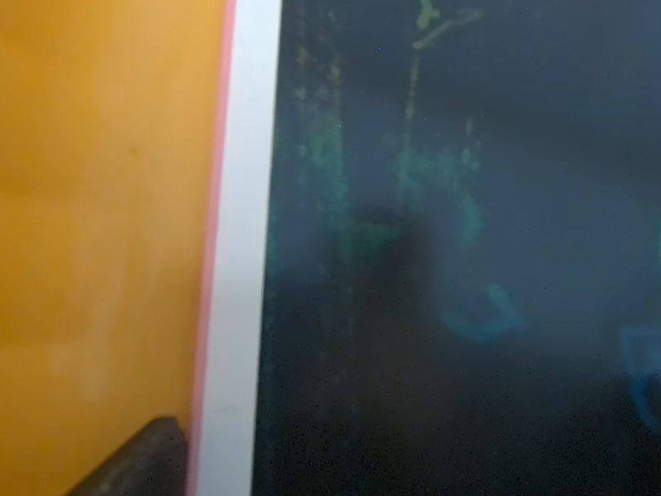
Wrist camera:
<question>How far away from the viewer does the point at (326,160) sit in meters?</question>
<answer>0.108 m</answer>
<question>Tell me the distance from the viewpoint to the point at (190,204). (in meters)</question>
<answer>0.112 m</answer>
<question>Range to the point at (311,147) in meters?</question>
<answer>0.108 m</answer>
